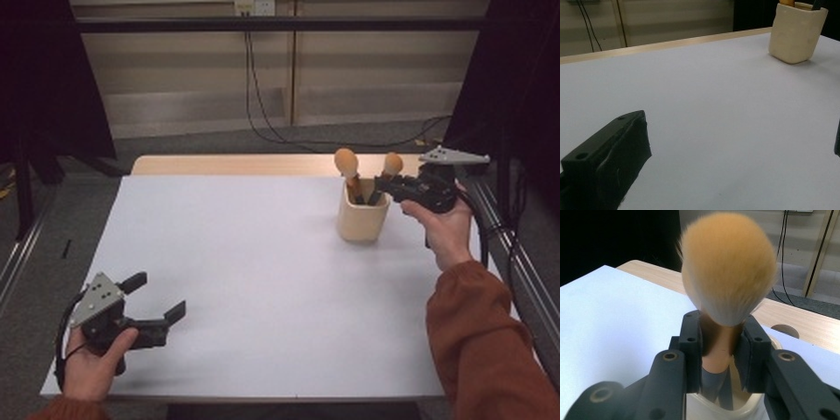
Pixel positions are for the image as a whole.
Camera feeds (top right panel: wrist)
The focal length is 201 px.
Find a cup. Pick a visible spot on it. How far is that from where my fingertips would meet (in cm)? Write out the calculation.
Where the fingertips would meet: pixel (739, 118), depth ≈ 11.4 cm
Cup: pixel (796, 32), depth ≈ 39.1 cm
Forward = object depth - fingertip depth = 39.1 - 11.4 = 27.7 cm
Right of the fingertips ≈ 13.5 cm
Down from the fingertips ≈ -14.8 cm
Distance = √(forward² + right² + down²) = √(27.7² + 13.5² + (-14.8)²) = 34.2 cm
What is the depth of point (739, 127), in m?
0.257
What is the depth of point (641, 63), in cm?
38.0
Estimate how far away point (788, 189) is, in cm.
19.1
